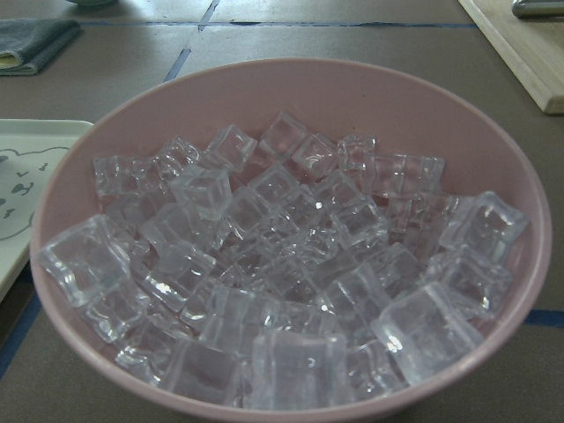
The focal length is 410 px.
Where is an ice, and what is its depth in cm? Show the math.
Pixel: (427, 337)
Edge pixels: (392, 354), (455, 311)
Apparent span = sqrt((455 - 392)^2 + (354 - 311)^2) = 76 px
Physical span: about 2.4 cm
Distance from the camera = focal length * physical span / apparent span = 410 * 2.4 / 76 = 12.9 cm
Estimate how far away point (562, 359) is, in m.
0.207
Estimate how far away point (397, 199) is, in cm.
21.8
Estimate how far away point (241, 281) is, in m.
0.209
